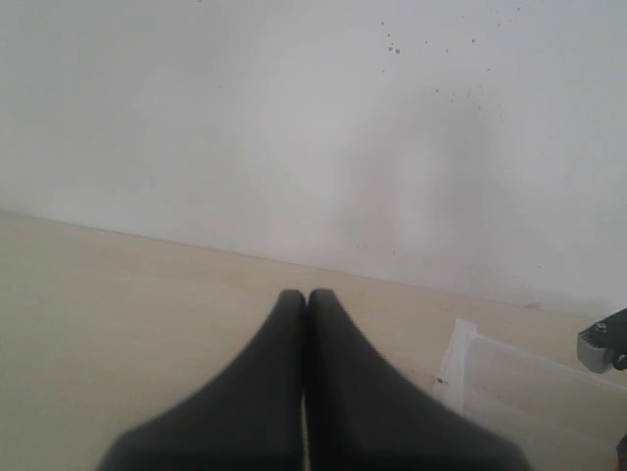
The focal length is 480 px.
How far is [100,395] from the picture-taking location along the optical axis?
0.350m

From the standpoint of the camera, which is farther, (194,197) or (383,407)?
(194,197)

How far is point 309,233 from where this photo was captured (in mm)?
590

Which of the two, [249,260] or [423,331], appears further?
[249,260]

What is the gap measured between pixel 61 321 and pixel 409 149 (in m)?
0.388

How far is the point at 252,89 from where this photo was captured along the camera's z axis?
0.535 metres

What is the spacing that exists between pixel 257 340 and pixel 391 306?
47.3 centimetres

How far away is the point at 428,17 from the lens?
0.501 meters

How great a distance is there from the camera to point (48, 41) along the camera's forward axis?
1.751 ft

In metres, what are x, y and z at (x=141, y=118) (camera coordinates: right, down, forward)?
(-0.194, -0.109, 0.554)

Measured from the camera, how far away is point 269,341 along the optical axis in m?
0.088

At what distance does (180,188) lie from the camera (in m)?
0.581

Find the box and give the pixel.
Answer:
[509, 377]

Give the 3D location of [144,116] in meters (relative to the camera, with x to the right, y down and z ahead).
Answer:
(-0.191, -0.111, 0.553)

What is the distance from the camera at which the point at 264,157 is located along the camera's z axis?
1.839ft

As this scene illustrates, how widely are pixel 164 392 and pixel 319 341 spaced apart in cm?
31.4

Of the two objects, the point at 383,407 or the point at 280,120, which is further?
the point at 280,120

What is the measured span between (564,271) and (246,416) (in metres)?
0.612
